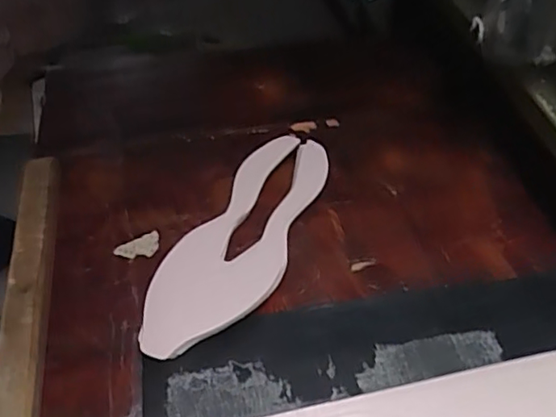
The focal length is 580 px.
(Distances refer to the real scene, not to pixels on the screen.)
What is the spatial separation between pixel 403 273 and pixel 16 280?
0.342m

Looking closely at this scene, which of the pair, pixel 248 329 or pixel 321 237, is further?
pixel 321 237

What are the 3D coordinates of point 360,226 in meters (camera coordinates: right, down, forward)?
(0.080, 0.017, 0.567)

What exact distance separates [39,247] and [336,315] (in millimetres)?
277

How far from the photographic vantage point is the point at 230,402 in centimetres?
43.4

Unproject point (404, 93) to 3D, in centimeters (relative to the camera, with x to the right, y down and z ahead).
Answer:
(15.2, -13.8, 70.3)

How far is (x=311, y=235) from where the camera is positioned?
1.832ft

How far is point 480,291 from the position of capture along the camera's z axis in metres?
0.507

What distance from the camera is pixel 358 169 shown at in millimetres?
624

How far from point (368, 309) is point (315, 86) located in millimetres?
329

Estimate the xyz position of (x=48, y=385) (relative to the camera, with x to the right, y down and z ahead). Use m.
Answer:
(-0.177, 0.137, 0.437)

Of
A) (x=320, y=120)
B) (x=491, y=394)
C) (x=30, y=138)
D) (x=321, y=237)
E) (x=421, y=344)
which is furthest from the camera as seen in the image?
(x=30, y=138)

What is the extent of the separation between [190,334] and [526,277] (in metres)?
0.299

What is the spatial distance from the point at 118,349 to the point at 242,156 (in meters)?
0.246

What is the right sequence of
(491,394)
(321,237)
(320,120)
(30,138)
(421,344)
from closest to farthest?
(491,394) < (421,344) < (321,237) < (320,120) < (30,138)

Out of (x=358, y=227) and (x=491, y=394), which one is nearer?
(x=491, y=394)

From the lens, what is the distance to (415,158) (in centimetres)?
63.3

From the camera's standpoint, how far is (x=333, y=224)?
0.565 m

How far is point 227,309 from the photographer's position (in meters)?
0.466

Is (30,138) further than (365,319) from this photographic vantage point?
Yes

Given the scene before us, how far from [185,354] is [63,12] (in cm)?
81.8

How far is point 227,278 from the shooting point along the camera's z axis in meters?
0.502

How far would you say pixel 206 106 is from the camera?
0.700 m
